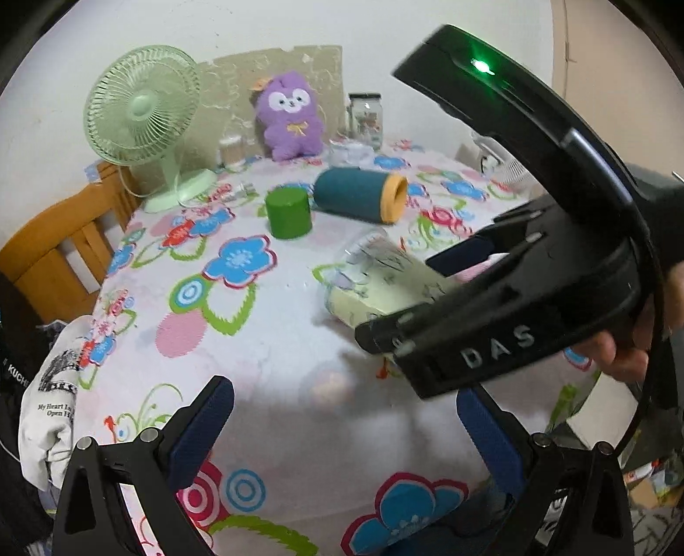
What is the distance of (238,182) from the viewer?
0.473 metres

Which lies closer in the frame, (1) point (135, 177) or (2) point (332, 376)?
(2) point (332, 376)

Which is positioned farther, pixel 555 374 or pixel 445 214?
pixel 445 214

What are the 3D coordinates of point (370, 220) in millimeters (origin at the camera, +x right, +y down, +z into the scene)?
(35, -71, 327)

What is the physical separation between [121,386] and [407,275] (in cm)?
25.4

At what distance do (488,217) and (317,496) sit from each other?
37.8 cm

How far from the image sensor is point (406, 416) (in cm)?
15.2

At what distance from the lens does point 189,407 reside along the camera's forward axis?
0.077 meters

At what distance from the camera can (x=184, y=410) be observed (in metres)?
0.075

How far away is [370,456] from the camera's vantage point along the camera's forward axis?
13.4cm

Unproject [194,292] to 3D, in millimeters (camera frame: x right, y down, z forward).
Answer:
(-153, 12, 249)

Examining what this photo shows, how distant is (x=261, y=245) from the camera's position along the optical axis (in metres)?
0.301

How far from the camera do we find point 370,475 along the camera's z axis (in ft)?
0.409

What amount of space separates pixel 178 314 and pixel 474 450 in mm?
273

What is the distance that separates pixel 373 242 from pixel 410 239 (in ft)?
0.445

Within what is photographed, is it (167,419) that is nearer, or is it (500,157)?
(167,419)

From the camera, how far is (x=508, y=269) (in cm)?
8.6
